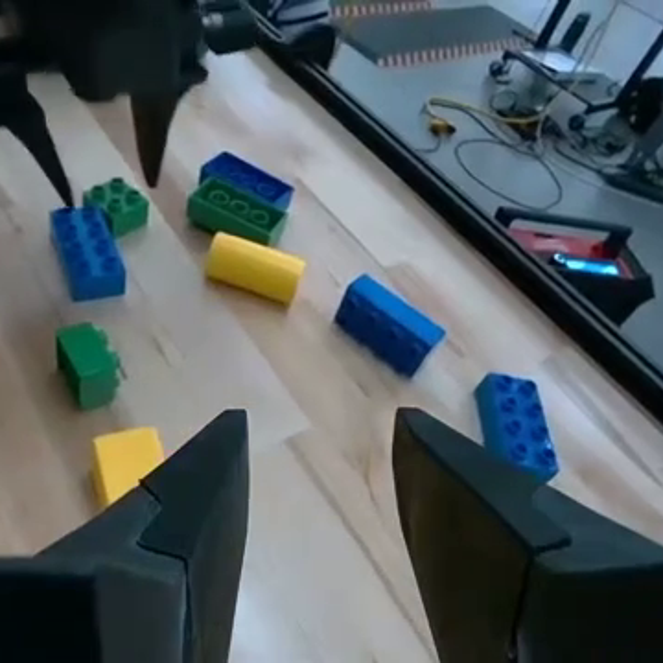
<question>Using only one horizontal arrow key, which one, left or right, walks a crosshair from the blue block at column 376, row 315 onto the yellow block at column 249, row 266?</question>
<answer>left</answer>
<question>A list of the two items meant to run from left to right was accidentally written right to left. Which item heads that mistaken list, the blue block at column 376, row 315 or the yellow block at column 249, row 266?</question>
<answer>the blue block</answer>
